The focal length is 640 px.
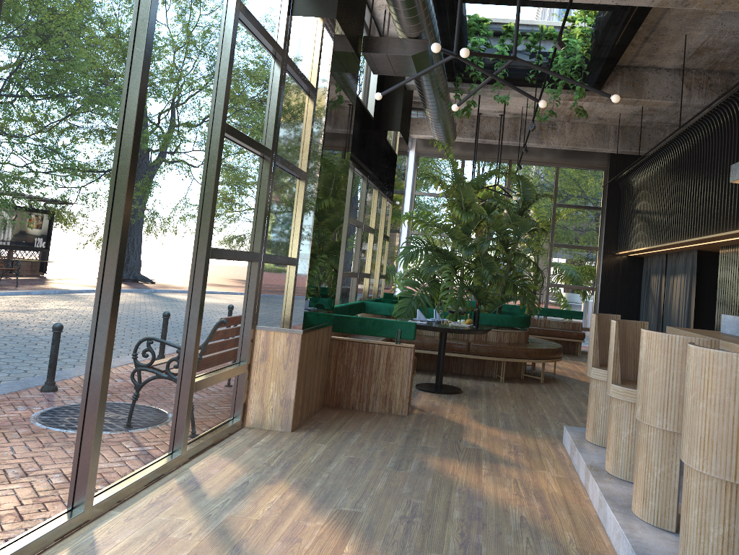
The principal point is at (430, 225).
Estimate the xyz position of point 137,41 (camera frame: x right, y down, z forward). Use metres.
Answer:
(-1.44, -0.90, 3.14)

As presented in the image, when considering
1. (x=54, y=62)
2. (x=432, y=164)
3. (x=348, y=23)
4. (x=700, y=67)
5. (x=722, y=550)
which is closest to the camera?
(x=722, y=550)

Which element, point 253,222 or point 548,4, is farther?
point 548,4

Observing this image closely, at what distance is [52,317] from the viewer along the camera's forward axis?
2716 millimetres

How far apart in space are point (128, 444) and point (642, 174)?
9515 mm

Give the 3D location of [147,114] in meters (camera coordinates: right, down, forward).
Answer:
(-1.47, -0.58, 3.31)

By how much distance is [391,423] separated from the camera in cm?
552

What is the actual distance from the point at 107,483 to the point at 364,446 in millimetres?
1892

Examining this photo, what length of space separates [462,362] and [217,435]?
4.65m

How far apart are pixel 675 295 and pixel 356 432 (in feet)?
22.3

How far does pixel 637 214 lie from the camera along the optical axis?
11.3m

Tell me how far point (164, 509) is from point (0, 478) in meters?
0.93

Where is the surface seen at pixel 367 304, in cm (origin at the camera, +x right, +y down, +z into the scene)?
(-87, 108, 885)

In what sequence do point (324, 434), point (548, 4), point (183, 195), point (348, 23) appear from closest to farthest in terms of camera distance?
point (183, 195) < point (324, 434) < point (348, 23) < point (548, 4)

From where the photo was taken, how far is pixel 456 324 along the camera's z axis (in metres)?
7.22

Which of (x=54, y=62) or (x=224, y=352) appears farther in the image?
(x=224, y=352)

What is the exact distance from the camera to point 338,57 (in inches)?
211

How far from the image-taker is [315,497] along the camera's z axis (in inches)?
142

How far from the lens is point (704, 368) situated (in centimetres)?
255

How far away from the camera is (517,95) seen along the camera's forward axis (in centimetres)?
921

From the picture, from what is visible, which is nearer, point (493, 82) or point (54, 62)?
point (54, 62)

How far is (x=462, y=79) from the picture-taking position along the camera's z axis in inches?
354

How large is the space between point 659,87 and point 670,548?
7134 mm
